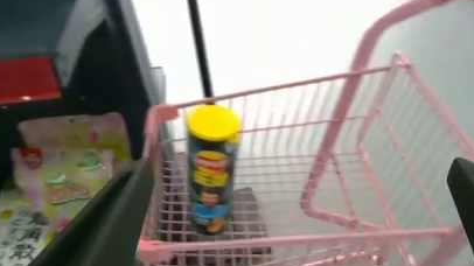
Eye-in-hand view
the yellow lid measured width: 6.6 cm
measured depth of the yellow lid: 49.1 cm
